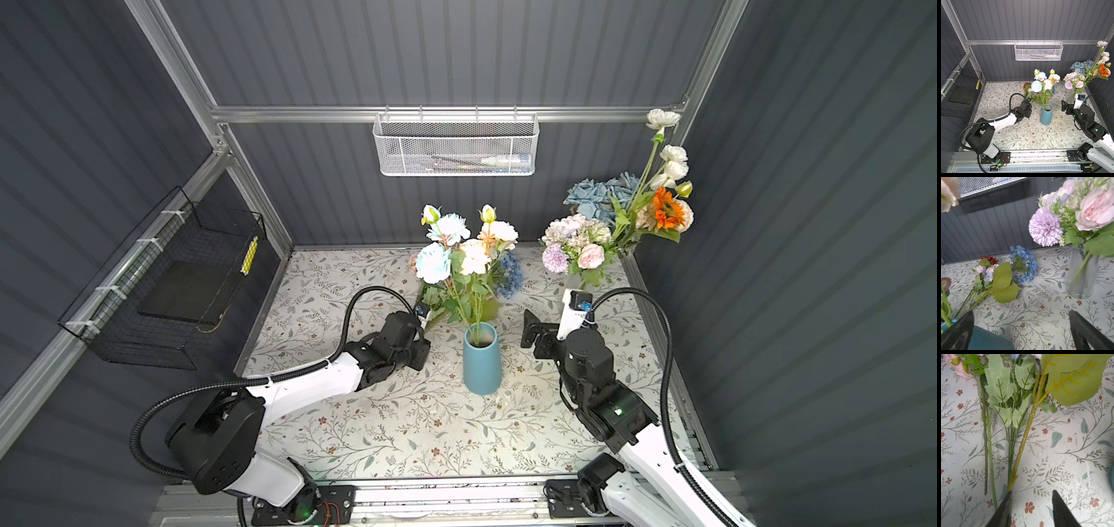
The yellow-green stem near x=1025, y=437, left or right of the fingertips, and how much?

left 9 millimetres

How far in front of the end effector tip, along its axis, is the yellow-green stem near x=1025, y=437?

approximately 77 millimetres

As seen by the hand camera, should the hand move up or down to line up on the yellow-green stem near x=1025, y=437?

up

